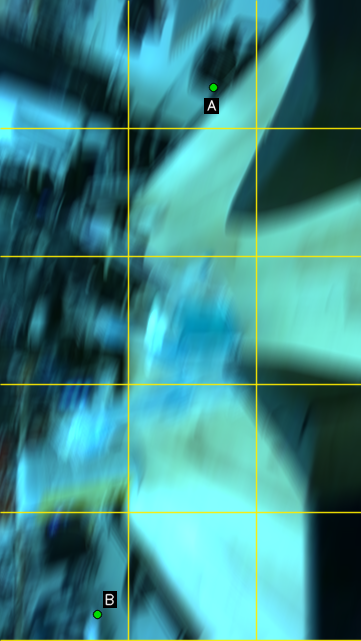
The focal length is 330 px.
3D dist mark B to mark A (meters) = 4.6
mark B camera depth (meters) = 3.3
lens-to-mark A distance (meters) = 0.4
